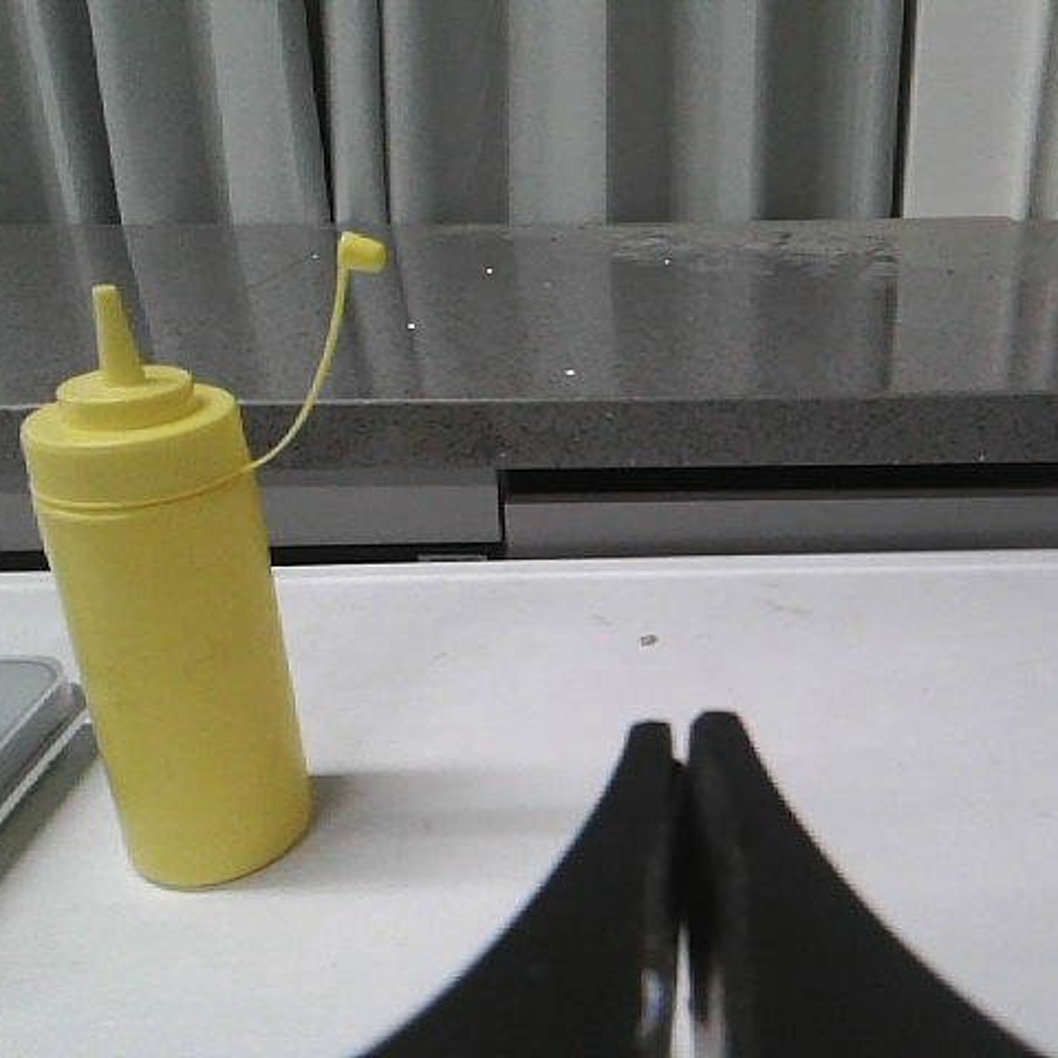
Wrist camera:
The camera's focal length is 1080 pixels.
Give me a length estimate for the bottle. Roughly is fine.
Roughly 20 cm.
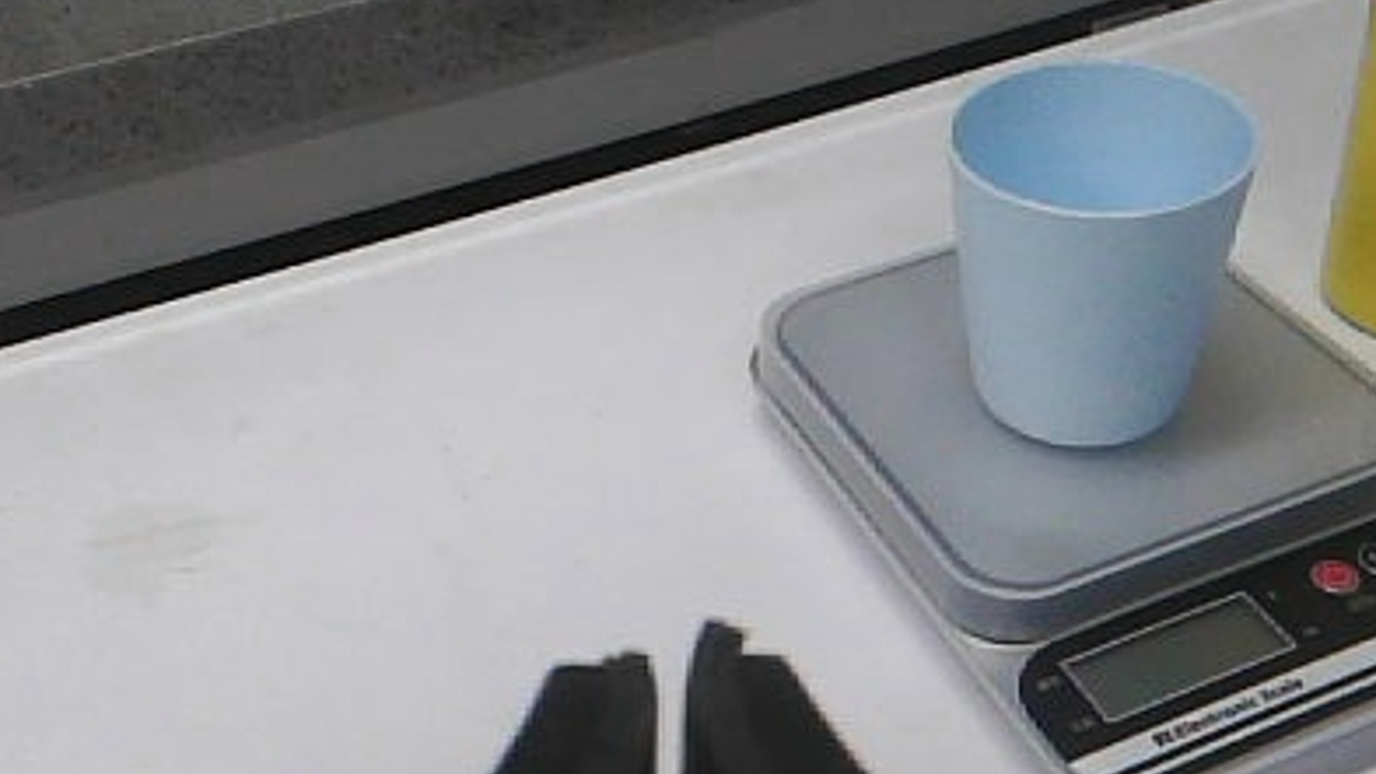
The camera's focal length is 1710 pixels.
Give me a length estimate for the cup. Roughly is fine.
Roughly 10 cm.
